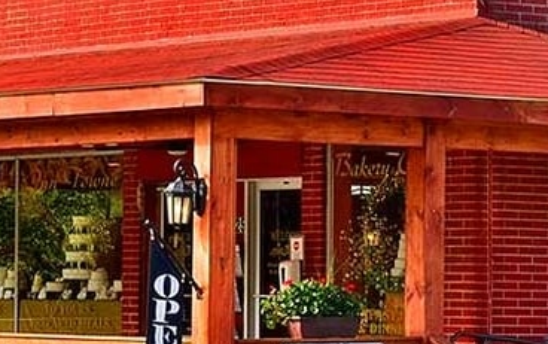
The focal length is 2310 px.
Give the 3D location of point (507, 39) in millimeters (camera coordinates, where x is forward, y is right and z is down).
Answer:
(19336, 1954, -1111)

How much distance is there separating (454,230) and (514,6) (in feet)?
7.10

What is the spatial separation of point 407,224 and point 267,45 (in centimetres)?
322

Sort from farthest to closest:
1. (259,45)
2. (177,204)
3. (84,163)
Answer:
(84,163)
(259,45)
(177,204)

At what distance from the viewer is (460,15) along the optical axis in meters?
20.3

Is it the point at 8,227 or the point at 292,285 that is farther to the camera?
the point at 8,227

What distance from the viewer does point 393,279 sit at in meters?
20.6

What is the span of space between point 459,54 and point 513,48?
72cm

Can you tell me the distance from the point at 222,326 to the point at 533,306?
401 cm

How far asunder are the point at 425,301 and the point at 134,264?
6.96 metres

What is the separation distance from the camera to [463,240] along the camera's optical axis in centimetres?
1955

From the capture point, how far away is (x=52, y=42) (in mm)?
23924

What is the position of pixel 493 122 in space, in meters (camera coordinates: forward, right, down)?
(17.46, 1.66, -0.37)

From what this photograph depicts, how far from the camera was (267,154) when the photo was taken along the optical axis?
2194cm

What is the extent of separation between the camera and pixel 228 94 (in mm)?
16223

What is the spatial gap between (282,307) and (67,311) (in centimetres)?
723

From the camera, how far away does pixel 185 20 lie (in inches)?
891

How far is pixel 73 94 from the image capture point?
56.7 ft

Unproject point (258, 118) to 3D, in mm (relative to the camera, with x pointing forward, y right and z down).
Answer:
(16752, -114, -389)

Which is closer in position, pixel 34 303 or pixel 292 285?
pixel 292 285

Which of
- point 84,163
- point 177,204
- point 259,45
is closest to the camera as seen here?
point 177,204

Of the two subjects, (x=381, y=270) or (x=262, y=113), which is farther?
(x=381, y=270)

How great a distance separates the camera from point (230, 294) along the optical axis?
54.5ft
